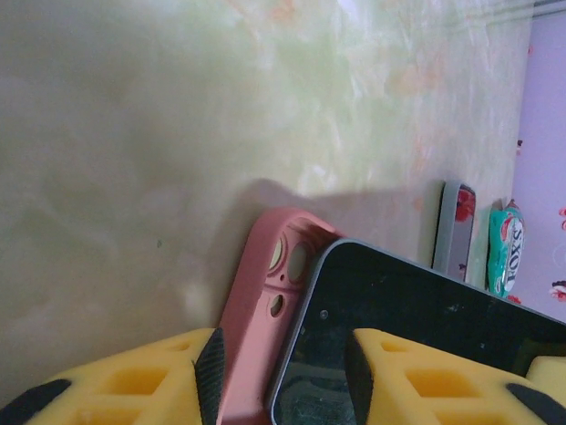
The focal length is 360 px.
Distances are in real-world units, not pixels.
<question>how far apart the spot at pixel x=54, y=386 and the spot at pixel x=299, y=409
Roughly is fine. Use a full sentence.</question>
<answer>The actual distance between the spot at pixel x=54, y=386 and the spot at pixel x=299, y=409 is close to 83 mm.</answer>
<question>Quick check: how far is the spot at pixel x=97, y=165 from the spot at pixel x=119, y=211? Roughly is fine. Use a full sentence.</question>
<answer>The 3D distance between the spot at pixel x=97, y=165 and the spot at pixel x=119, y=211 comes to 11 mm.</answer>
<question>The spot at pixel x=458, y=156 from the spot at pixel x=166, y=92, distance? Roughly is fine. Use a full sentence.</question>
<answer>The actual distance between the spot at pixel x=458, y=156 and the spot at pixel x=166, y=92 is close to 289 mm.</answer>
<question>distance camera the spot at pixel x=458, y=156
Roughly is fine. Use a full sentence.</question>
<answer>In camera coordinates, the spot at pixel x=458, y=156 has a depth of 309 mm.</answer>
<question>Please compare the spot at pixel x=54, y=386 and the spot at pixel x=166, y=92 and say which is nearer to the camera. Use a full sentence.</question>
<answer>Of the two, the spot at pixel x=54, y=386 and the spot at pixel x=166, y=92, the one nearest the camera is the spot at pixel x=54, y=386.</answer>
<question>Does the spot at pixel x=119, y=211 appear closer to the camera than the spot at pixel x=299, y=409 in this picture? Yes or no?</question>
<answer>Yes.</answer>
